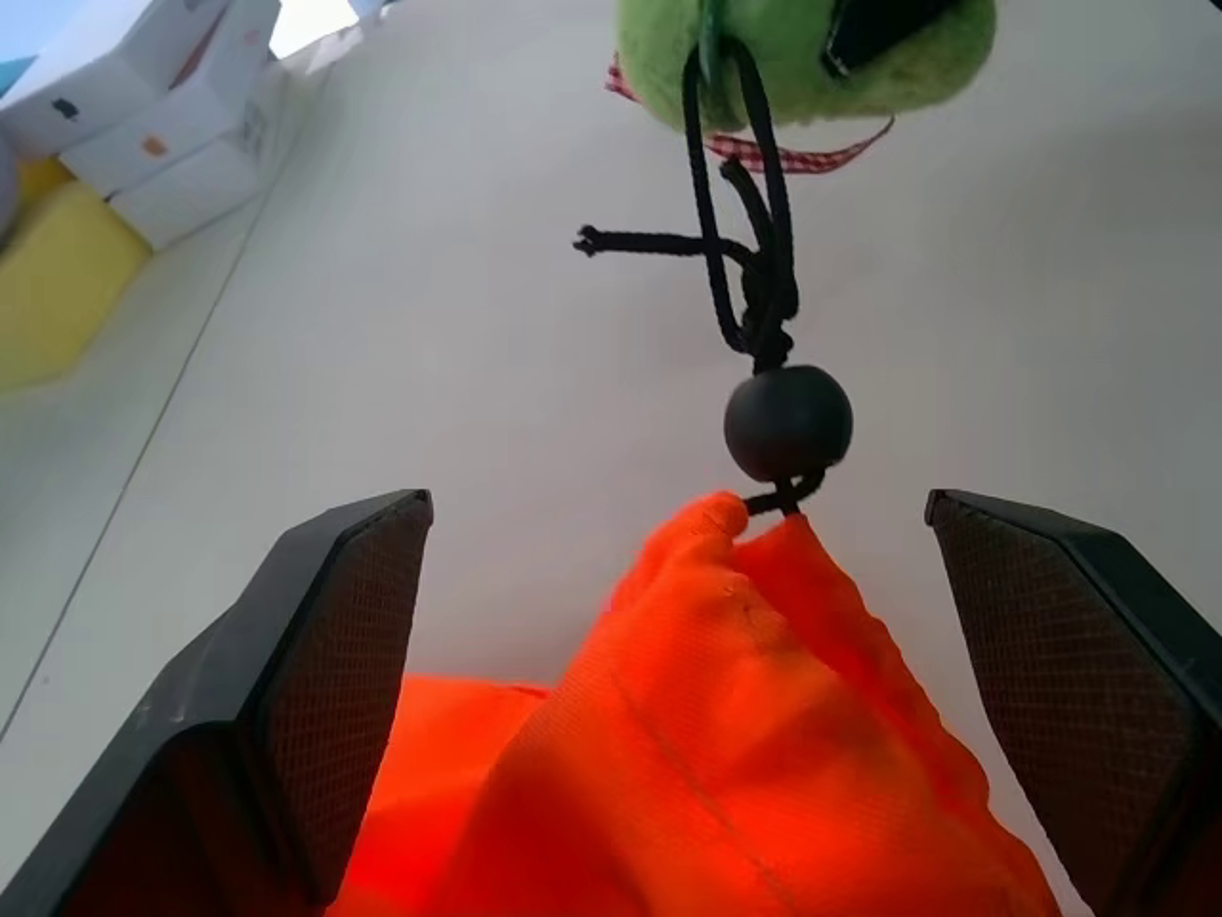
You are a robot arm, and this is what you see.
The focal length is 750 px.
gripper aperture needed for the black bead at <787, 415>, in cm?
1.7 cm
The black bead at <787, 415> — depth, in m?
0.098 m
